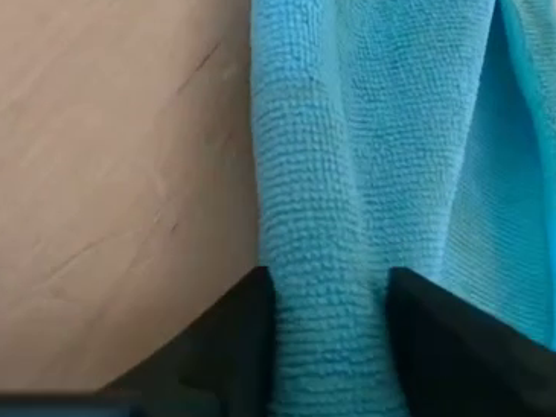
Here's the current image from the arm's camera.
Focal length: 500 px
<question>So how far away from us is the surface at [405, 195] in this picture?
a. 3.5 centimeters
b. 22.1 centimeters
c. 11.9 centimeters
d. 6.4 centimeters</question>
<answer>c.</answer>
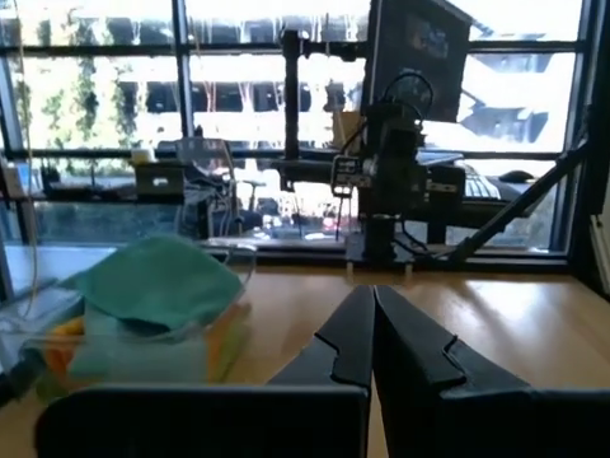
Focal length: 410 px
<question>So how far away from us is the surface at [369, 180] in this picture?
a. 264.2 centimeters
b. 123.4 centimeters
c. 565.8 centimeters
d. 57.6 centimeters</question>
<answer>d.</answer>
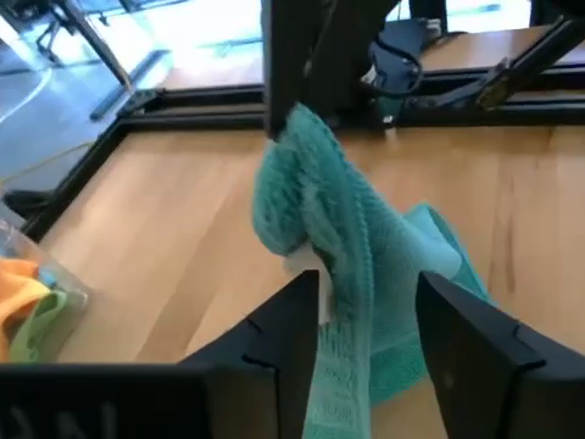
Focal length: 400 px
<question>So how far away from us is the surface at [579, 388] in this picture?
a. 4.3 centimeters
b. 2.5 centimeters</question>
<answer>a.</answer>
